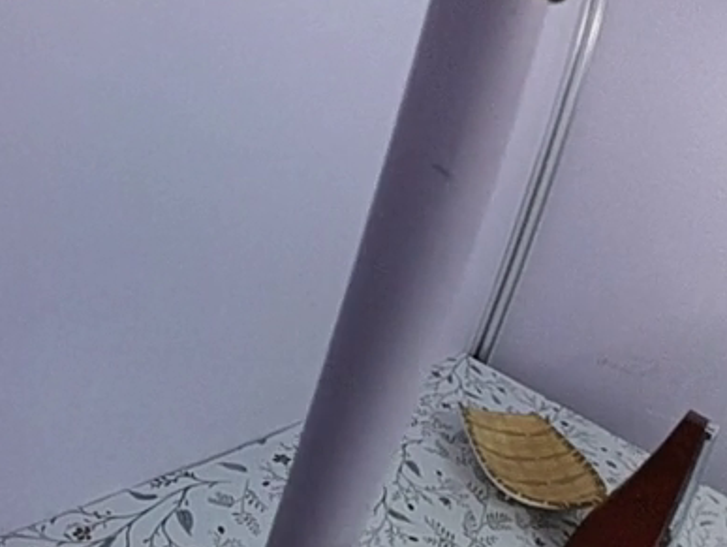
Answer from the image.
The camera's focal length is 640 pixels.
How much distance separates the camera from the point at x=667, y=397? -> 0.941 metres
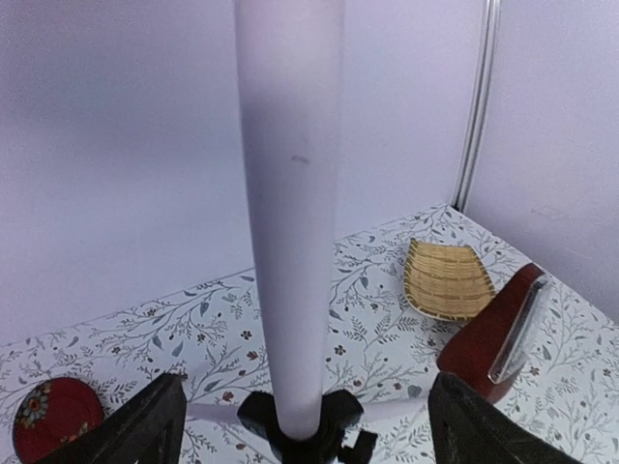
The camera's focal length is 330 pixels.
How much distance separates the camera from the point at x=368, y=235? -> 0.698 metres
